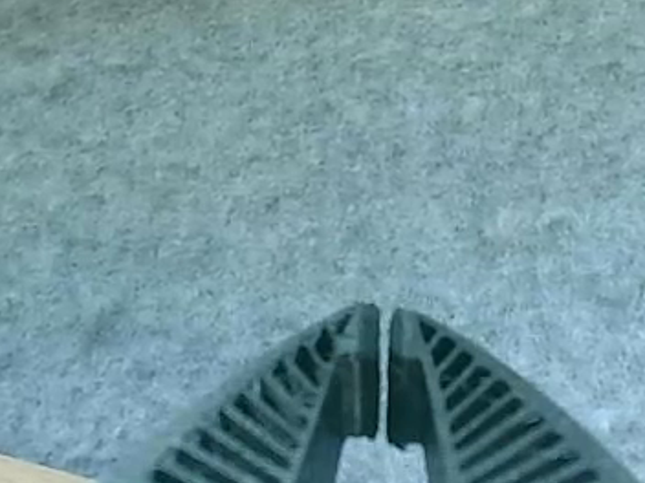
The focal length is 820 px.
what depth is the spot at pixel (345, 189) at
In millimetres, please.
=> Roughly 258 mm from the viewpoint.
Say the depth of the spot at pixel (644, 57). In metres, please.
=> Close to 0.254 m.
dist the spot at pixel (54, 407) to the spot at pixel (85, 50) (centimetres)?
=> Roughly 13.9 cm in a straight line.
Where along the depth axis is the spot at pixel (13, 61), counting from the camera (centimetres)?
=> I'd estimate 32.6 cm.
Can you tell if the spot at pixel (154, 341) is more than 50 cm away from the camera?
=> no
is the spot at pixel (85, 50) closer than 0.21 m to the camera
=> no
